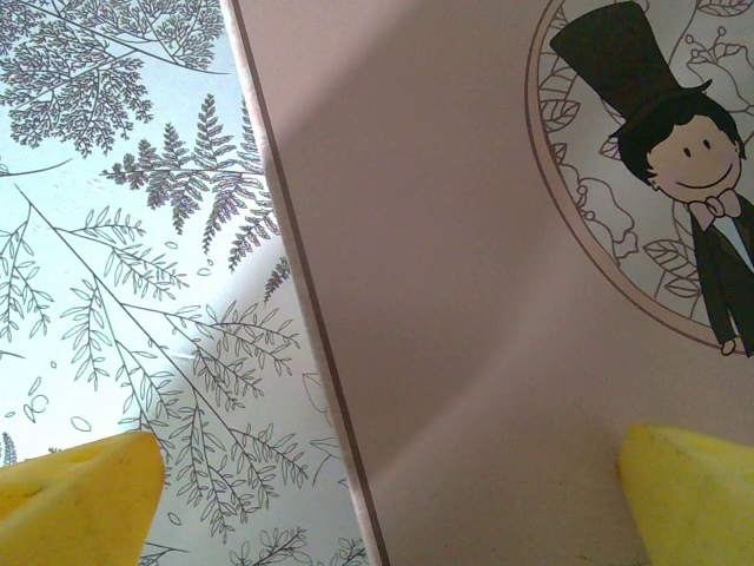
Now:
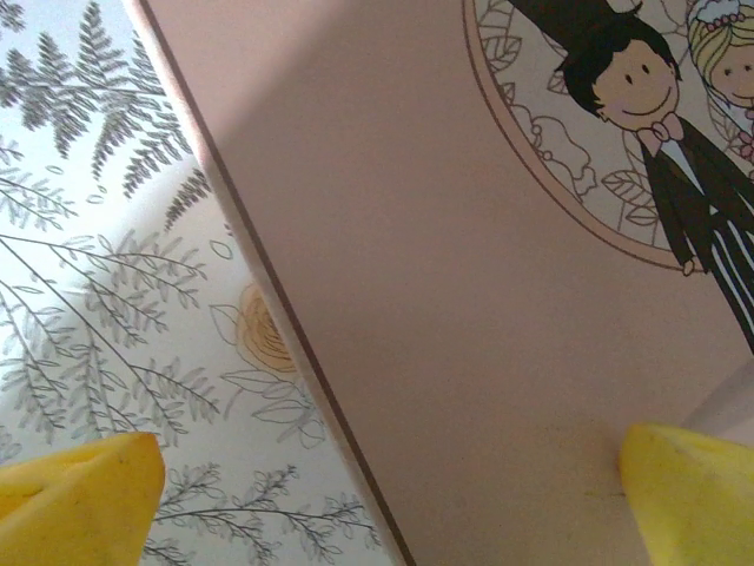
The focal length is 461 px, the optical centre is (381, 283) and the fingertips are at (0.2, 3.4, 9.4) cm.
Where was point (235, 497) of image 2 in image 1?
[320, 562]
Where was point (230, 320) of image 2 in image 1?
[320, 388]
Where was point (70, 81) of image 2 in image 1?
[187, 165]
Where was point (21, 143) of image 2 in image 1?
[145, 221]
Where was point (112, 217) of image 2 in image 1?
[218, 288]
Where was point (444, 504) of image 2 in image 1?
out of view
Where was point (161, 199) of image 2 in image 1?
[262, 272]
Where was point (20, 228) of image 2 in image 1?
[141, 298]
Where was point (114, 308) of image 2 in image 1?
[217, 373]
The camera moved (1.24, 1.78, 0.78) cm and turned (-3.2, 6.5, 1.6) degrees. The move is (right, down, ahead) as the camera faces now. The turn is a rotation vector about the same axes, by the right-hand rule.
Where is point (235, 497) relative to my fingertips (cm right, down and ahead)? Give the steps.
Match in image 1: (320, 562)
Lens distortion: small
Corrected for the turn = (320, 562) rotated by (3.2, -6.5, -1.6) degrees = (276, 535)
Shift in x = 276 - 235 = 41 px
Pixels from centre = 276 - 381 = -105 px
Depth = (focal length × move right - pixels from centre × move ahead) / shift = (461 × 1.24 - (-105) × 0.78) / 41 = (571.64 - (-81.9)) / 41 = 653.54 / 41 = 15.9 cm
Right of the camera = (x - centre x) × depth / focal length = (235 - 381) × 15.9 / 461 = -5.0 cm
Down from the camera = (y - centre y) × depth / focal length = (497 - 283) × 15.9 / 461 = 7.4 cm
Offset = (right, down, depth) - fingertips = (-5.0, 7.4, 15.9) - (0.2, 3.4, 9.4) = (-5.2, 4.0, 6.5) cm
If I closed now, would that point be between the fingertips? no
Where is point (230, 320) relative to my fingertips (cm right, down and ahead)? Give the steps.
Match in image 1: (320, 388)
Lens distortion: small
Corrected for the turn = (320, 388) rotated by (3.2, -6.5, -1.6) degrees = (269, 366)
Shift in y = 366 - 320 = 46 px
Pixels from centre = 366 - 283 = 83 px
Depth = (focal length × move down - pixels from centre × move ahead) / shift = (461 × 1.78 - 83 × 0.78) / 46 = (820.58 - 64.74) / 46 = 755.84 / 46 = 16.4 cm
Right of the camera = (x - centre x) × depth / focal length = (230 - 381) × 16.4 / 461 = -5.4 cm
Down from the camera = (y - centre y) × depth / focal length = (320 - 283) × 16.4 / 461 = 1.3 cm
Offset = (right, down, depth) - fingertips = (-5.4, 1.3, 16.4) - (0.2, 3.4, 9.4) = (-5.6, -2.1, 7.0) cm
If I closed now, would that point be between the fingertips? no
